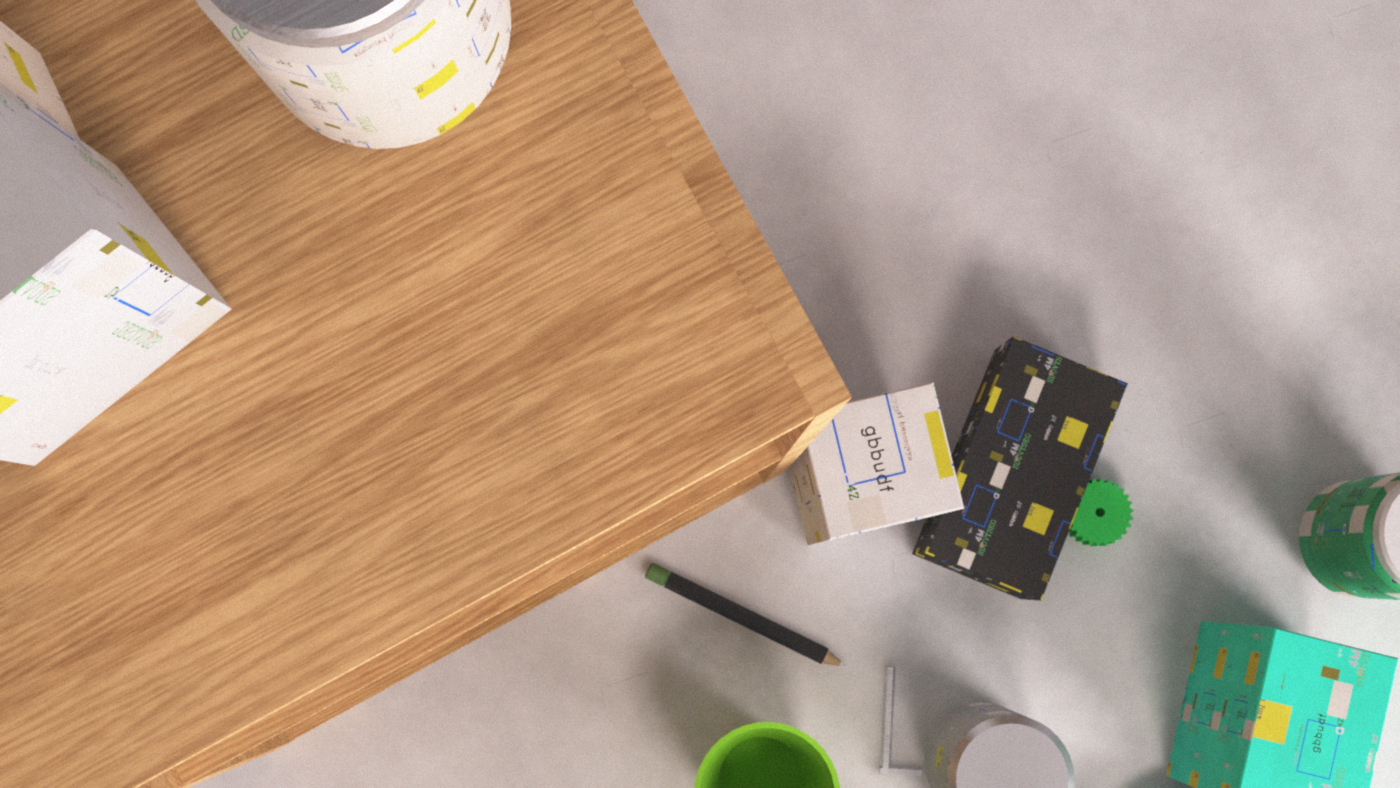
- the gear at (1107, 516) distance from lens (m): 1.248
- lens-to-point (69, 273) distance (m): 0.584
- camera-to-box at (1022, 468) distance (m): 1.196
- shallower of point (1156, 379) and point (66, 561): point (66, 561)
